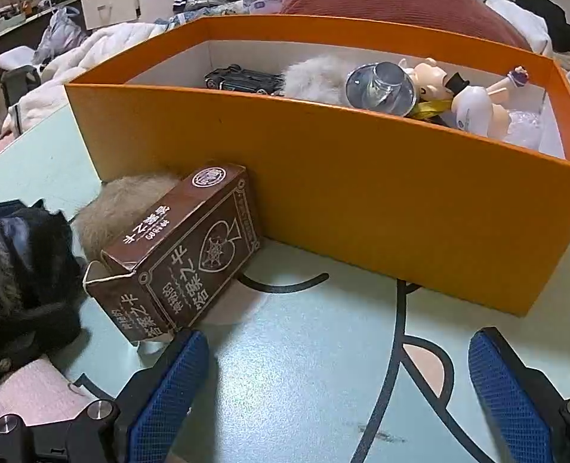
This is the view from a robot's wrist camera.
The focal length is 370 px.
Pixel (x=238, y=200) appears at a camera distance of 135 mm.
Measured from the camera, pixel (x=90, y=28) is 1356 mm away.
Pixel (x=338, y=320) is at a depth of 130 mm.
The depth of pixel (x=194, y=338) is 108 mm.
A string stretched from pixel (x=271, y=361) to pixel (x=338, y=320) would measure 29 mm.
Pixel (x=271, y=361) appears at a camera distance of 121 mm.
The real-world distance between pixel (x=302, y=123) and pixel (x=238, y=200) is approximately 40 mm.
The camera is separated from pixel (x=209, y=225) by 125 mm.
